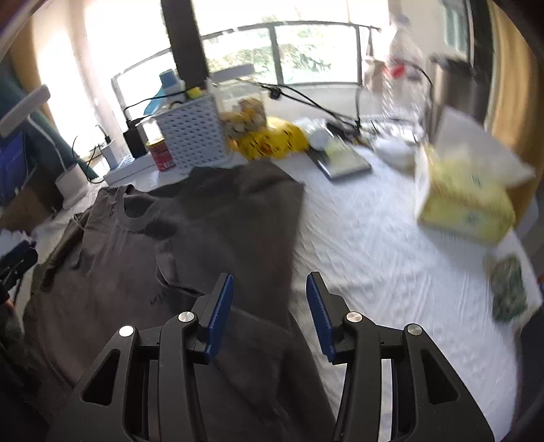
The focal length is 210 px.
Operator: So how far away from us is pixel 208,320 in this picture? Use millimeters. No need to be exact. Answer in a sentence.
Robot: Pixel 208,320 sits 74 mm from the camera.
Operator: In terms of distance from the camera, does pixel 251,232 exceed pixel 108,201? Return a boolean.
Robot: False
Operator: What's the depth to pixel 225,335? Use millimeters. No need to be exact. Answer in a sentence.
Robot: The depth of pixel 225,335 is 134 mm.
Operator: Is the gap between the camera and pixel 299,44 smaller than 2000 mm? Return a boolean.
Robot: True
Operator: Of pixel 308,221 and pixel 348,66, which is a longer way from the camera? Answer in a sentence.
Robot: Of pixel 308,221 and pixel 348,66, the camera is farther from pixel 348,66.
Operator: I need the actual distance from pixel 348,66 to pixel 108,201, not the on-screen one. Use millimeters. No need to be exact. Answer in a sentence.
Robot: The 3D distance between pixel 348,66 and pixel 108,201 comes to 2090 mm.
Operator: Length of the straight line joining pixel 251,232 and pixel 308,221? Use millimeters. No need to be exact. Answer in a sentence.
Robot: Between pixel 251,232 and pixel 308,221, the distance is 59 mm.
